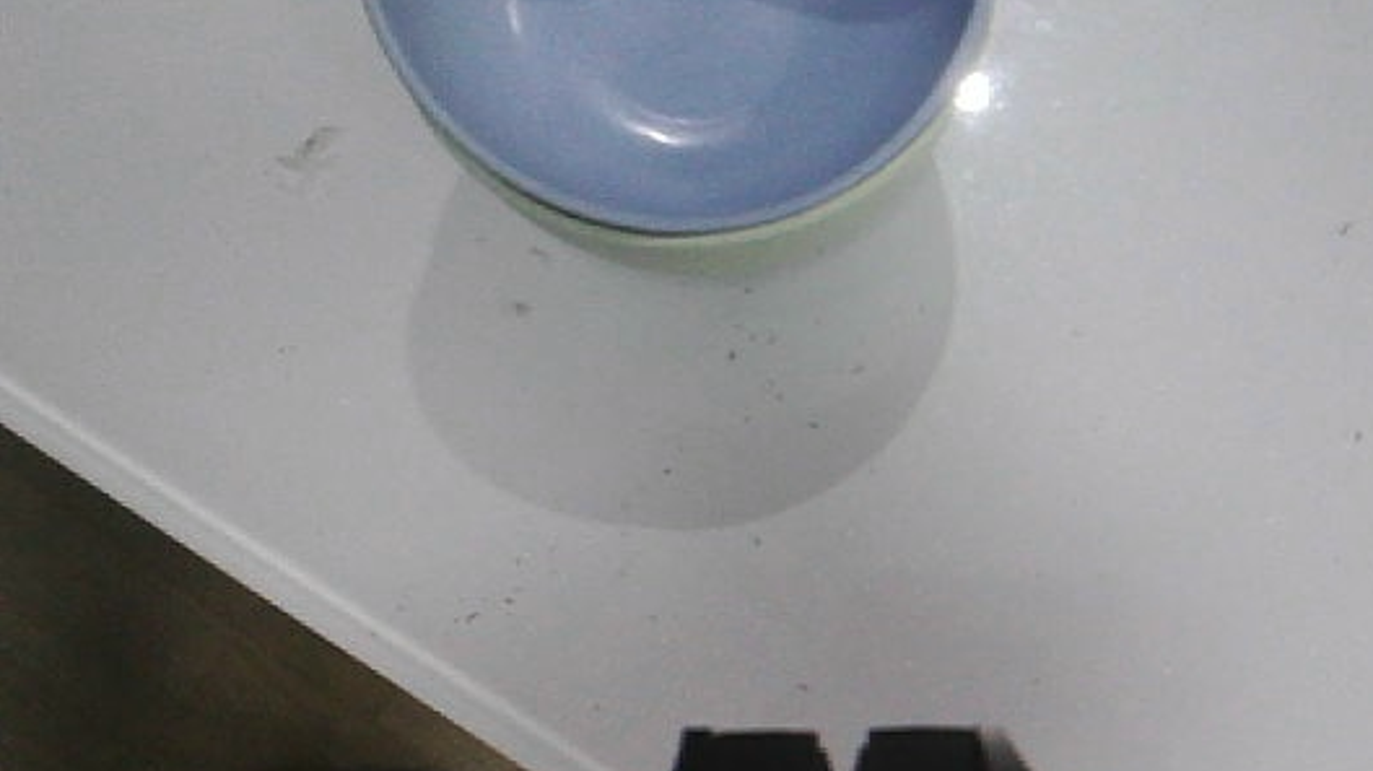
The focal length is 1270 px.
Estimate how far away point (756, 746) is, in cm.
10.7
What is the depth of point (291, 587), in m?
0.31
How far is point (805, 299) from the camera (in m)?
0.33
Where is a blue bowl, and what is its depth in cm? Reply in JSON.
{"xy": [663, 58], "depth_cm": 34.1}
